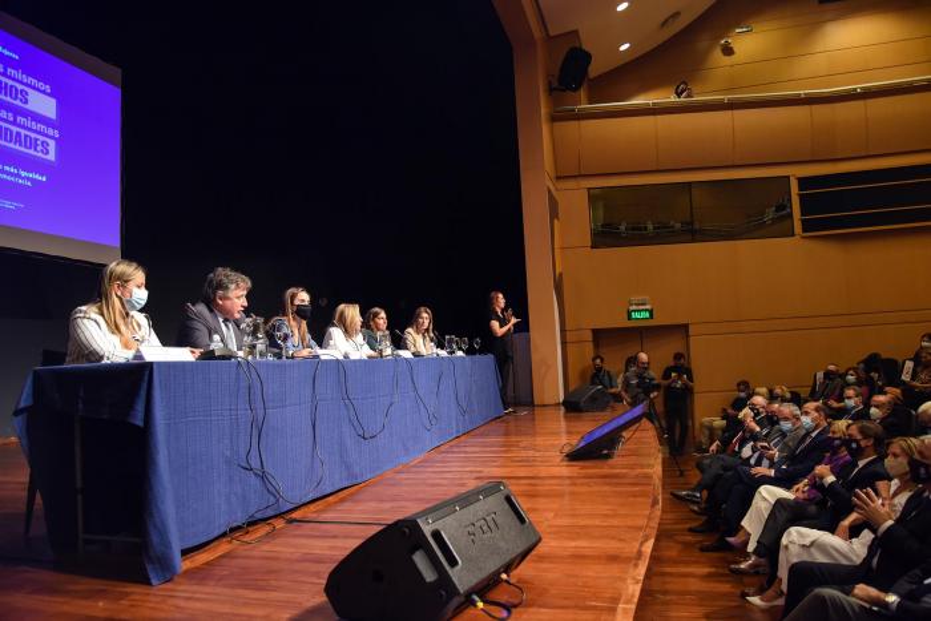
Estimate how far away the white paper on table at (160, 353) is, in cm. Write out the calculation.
Opposite edges: (133, 357), (195, 357)
Actual size ≈ 21.7 cm
Size in pixels = 195 − 133 = 62 px
Focal length ≈ 680 px
Depth = focal length × actual size / size in pixels = 680 × 21.7 / 62 = 238.0 cm
